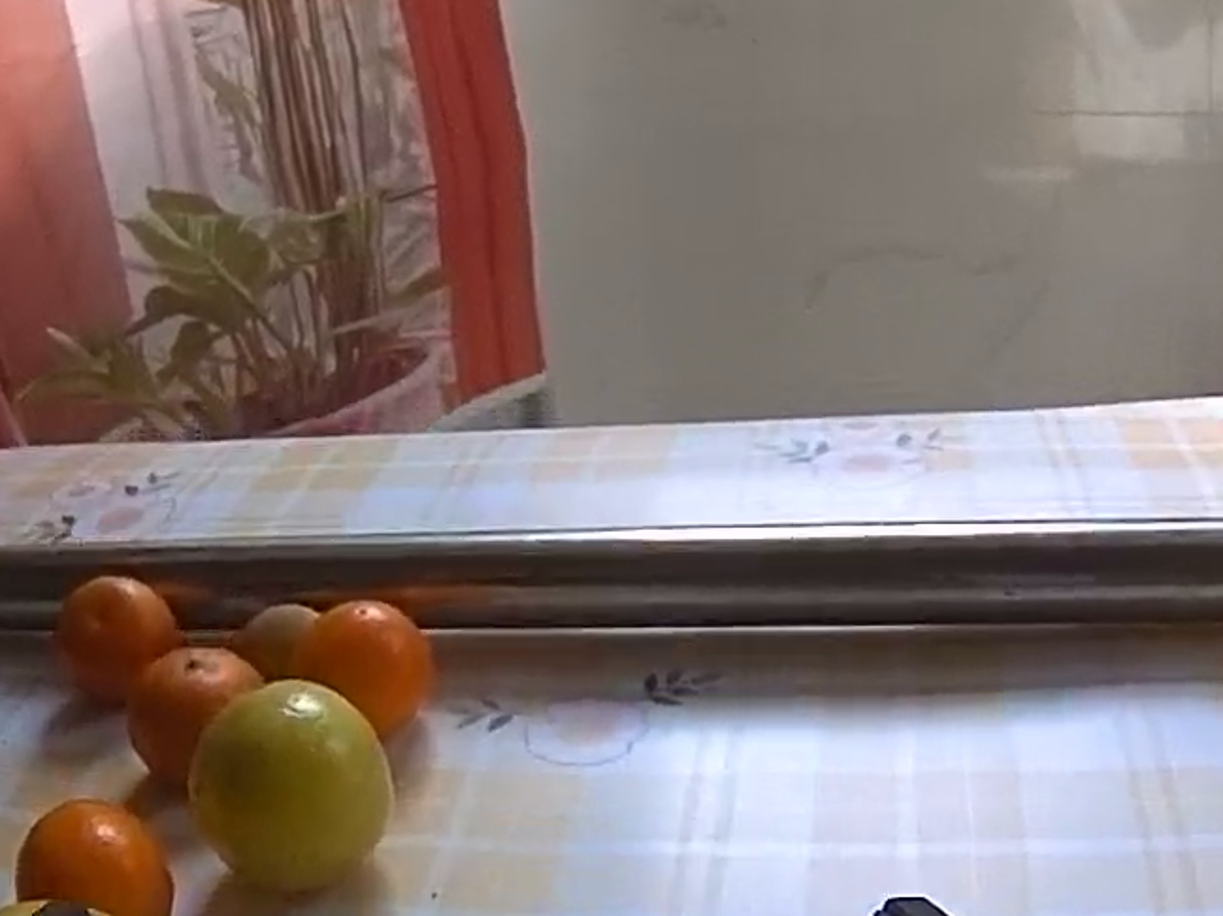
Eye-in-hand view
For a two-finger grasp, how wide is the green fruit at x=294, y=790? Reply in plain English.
The physical width of the green fruit at x=294, y=790 comes out to 45mm.
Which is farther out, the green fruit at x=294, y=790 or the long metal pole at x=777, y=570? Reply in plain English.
Out of the green fruit at x=294, y=790 and the long metal pole at x=777, y=570, the one further from the camera is the long metal pole.
